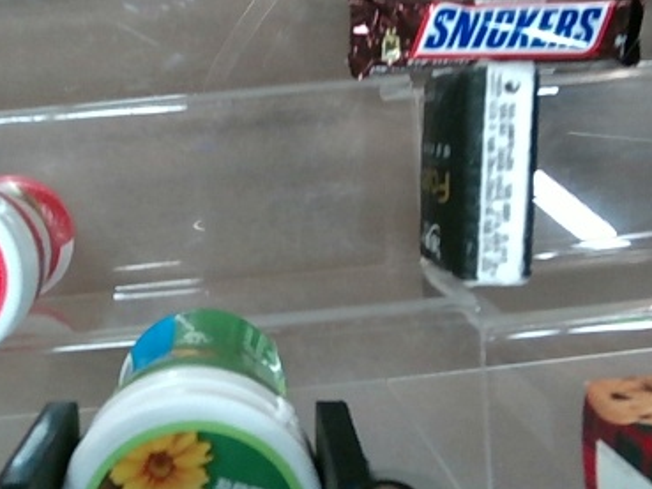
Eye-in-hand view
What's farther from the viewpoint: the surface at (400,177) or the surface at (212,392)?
That would be the surface at (400,177).
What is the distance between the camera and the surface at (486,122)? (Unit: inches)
I'd estimate 9.1 inches.
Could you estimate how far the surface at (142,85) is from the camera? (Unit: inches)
Close to 13.6 inches.
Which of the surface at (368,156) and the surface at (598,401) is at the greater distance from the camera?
The surface at (368,156) is the more distant one.
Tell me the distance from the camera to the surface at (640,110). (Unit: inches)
About 14.7 inches from the camera.
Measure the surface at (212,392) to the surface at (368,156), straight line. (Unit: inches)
approx 9.6 inches
